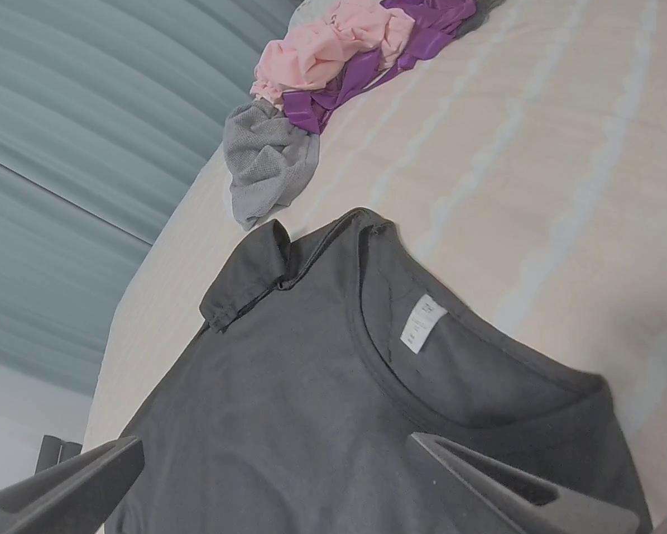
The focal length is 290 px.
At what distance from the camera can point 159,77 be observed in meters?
1.091

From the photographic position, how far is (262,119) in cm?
37.6

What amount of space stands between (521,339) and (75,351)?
2.468m

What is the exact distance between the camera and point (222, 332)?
32.0 centimetres

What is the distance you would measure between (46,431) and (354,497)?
2.644 meters

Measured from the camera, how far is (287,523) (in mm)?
146

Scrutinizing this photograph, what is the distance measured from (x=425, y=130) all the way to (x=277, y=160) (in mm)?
182

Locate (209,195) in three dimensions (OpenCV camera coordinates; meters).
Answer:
(-0.334, -0.205, 0.744)

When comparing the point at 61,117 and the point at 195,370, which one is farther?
the point at 61,117

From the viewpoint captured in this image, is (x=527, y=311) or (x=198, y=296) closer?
(x=527, y=311)

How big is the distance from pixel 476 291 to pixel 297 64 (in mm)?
366

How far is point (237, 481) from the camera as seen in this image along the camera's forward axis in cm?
19.1

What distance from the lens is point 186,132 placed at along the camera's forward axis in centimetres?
127.4

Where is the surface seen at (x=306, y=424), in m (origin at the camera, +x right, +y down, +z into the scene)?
(-0.015, 0.110, 0.185)

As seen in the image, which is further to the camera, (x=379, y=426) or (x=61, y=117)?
(x=61, y=117)

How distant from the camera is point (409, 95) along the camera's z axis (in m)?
0.307

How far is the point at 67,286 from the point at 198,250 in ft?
5.080

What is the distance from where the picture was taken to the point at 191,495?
212 mm

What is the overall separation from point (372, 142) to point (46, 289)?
6.741ft

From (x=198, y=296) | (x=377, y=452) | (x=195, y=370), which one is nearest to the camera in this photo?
(x=377, y=452)

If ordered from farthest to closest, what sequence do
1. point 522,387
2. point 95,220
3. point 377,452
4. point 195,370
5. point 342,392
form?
point 95,220 > point 195,370 > point 342,392 > point 377,452 > point 522,387

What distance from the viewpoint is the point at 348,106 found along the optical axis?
0.400 m

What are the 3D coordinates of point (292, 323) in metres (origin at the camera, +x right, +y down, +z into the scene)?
(-0.035, 0.049, 0.250)
